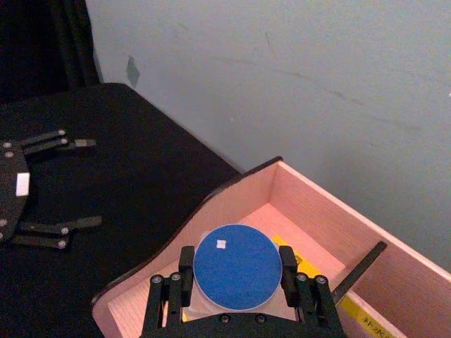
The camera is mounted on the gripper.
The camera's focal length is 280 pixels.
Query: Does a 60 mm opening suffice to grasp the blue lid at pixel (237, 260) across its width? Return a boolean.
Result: true
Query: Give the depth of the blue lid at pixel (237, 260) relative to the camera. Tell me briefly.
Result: The z-distance from the camera to the blue lid at pixel (237, 260) is 148 mm.
